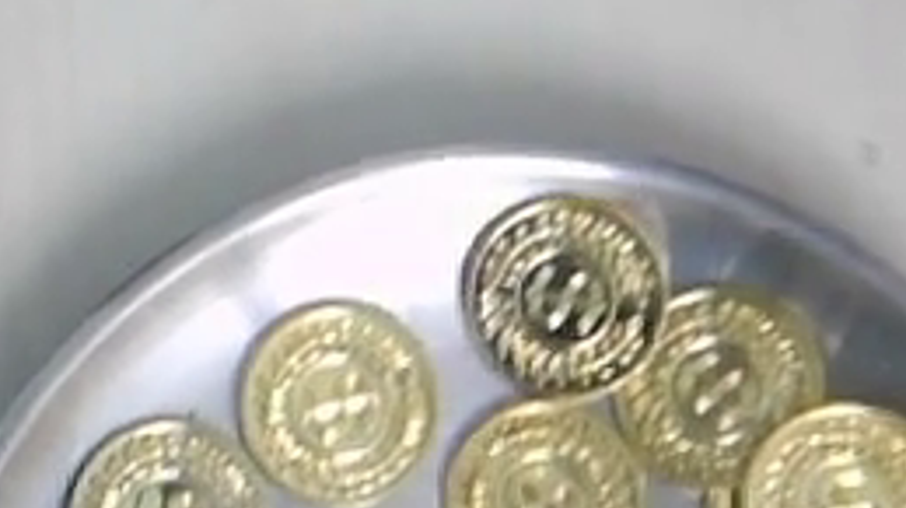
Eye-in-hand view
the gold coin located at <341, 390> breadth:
1.3 in
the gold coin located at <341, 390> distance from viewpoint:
11.8 in
